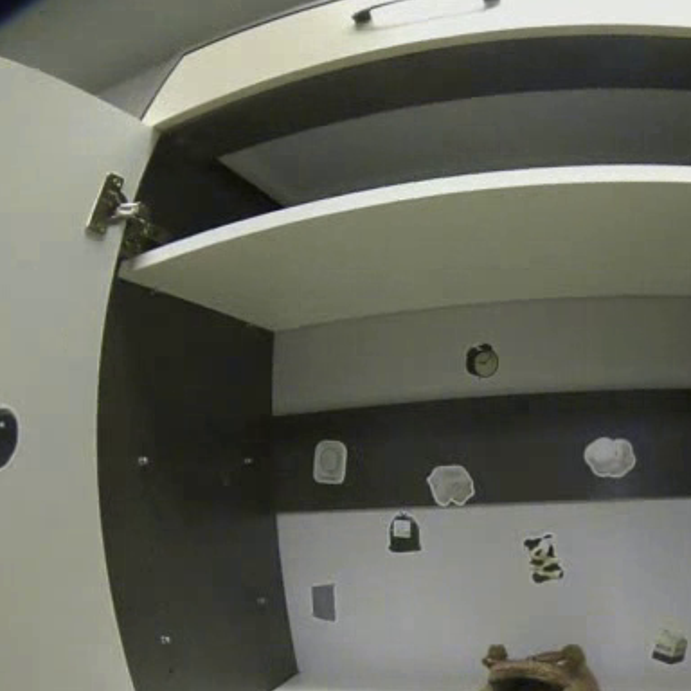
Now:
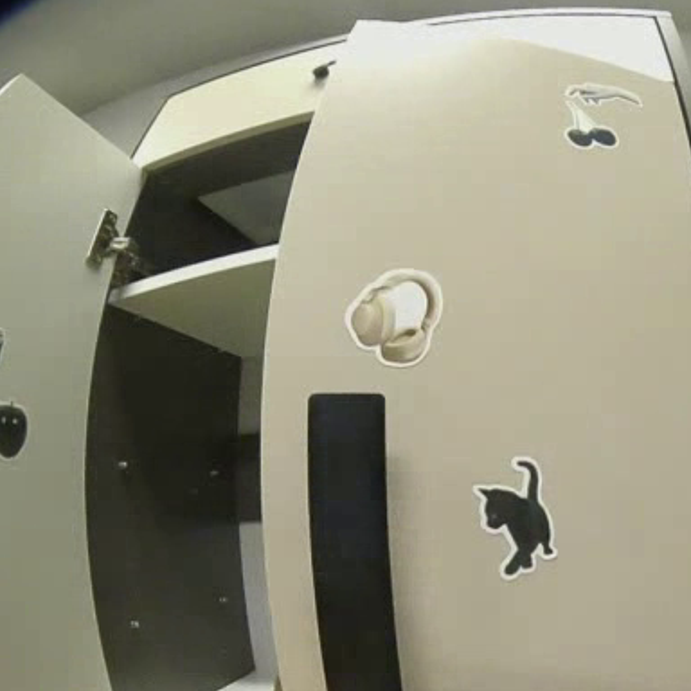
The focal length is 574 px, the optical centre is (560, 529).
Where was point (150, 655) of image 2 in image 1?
[182, 670]
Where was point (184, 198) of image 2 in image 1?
[202, 159]
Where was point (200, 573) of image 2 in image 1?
[229, 572]
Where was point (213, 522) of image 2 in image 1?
[246, 516]
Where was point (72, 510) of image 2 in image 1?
[85, 520]
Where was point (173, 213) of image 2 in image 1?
[190, 174]
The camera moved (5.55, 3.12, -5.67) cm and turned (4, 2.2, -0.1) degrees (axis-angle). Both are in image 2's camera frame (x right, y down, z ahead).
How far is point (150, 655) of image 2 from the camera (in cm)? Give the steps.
Match in image 1: (182, 670)
Lens distortion: too large to triangulate
Depth ≈ 45.1 cm
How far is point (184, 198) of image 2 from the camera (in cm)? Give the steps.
Match in image 1: (202, 159)
Lens distortion: too large to triangulate
Depth ≈ 43.4 cm
